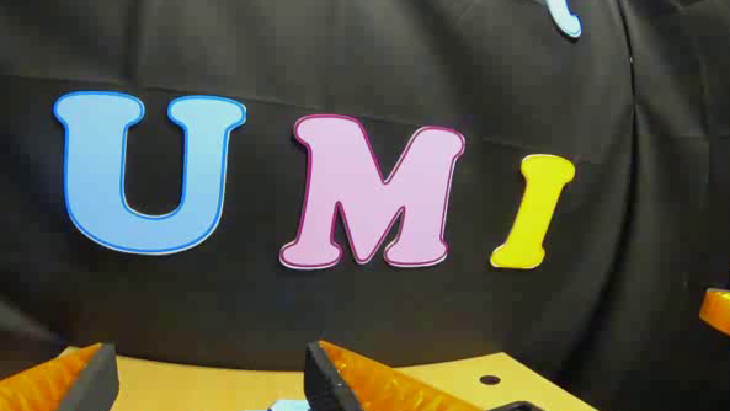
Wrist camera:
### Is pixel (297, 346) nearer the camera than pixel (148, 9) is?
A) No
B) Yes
A

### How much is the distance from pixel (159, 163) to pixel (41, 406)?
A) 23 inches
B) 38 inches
A

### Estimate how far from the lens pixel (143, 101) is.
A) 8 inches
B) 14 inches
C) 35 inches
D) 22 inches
D

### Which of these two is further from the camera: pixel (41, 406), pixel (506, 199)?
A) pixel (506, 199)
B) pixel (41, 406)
A

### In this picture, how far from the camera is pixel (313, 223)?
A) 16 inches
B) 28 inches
B

